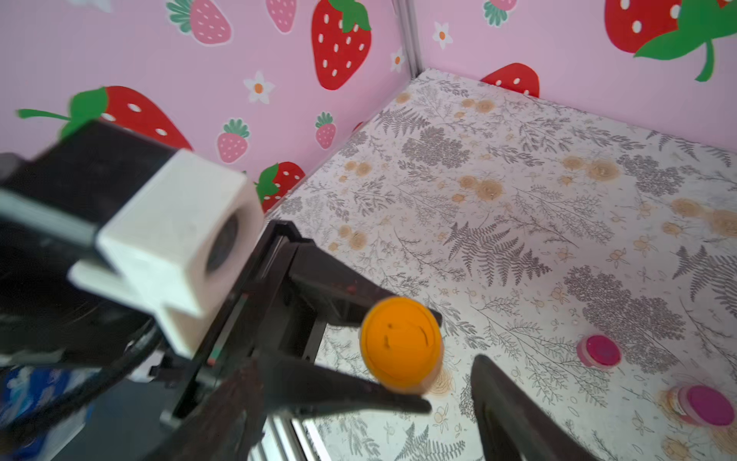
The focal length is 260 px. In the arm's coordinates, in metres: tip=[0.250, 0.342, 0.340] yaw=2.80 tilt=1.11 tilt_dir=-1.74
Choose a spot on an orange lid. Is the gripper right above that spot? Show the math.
Orange lid: at (401, 345)
Where the gripper would land: (368, 374)
Gap right in the image ≈ 0.014 m
Gap up in the image ≈ 0.009 m
Image right, in the arm's axes = (cos(yaw), sin(yaw)) = (cos(2.80), sin(2.80)) = (-0.942, 0.335)
Image up, in the arm's axes = (-sin(yaw), cos(yaw)) = (-0.335, -0.942)
Move = gap right × image right + gap up × image up = 0.014 × (-0.942, 0.335) + 0.009 × (-0.335, -0.942) = (-0.016, -0.004) m
Target = tip + move = (0.250, 0.342) + (-0.016, -0.004) = (0.234, 0.338) m
Distance to move = √((-0.016)² + (-0.004)²) = 0.016 m
Lined up (within 0.02 m)? 0.016 < 0.02, so yes
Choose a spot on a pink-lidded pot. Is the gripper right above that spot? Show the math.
Pink-lidded pot: at (601, 352)
Where the gripper would land: (368, 374)
Gap right in the image ≈ 0.184 m
Gap up in the image ≈ 0.050 m
Image right, in the arm's axes = (cos(yaw), sin(yaw)) = (cos(2.80), sin(2.80)) = (-0.942, 0.335)
Image up, in the arm's axes = (-sin(yaw), cos(yaw)) = (-0.335, -0.942)
Move = gap right × image right + gap up × image up = 0.184 × (-0.942, 0.335) + 0.050 × (-0.335, -0.942) = (-0.190, 0.015) m
Target = tip + move = (0.250, 0.342) + (-0.190, 0.015) = (0.060, 0.357) m
Distance to move = √((-0.190)² + 0.015²) = 0.191 m
Lined up (within 0.02 m)? 0.191 ≥ 0.02, so no
